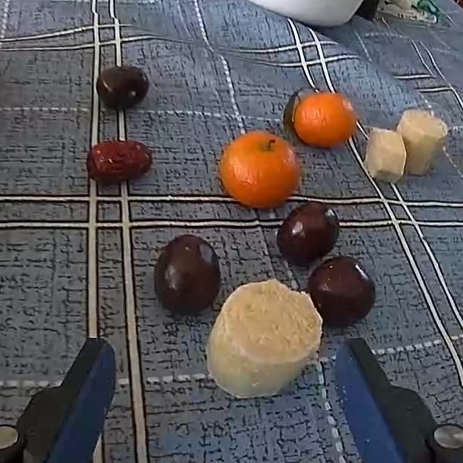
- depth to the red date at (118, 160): 19.9 cm
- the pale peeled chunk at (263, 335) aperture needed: 3.3 cm
